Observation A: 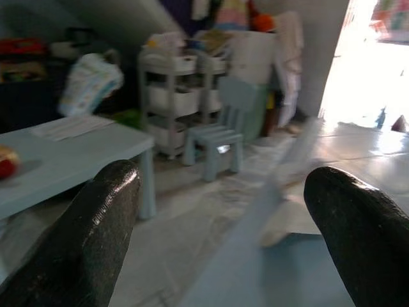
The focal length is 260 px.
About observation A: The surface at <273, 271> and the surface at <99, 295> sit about 18.5cm from each other.
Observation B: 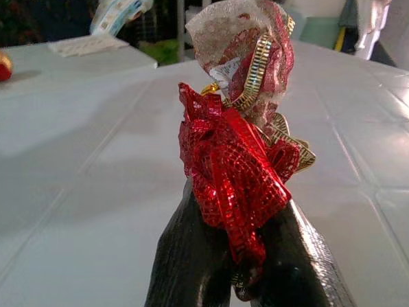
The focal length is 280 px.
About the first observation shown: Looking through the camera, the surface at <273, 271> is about 22.0cm away.
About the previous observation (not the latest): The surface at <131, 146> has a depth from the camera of 105.1cm.
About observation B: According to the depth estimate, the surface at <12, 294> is 13.5cm from the camera.
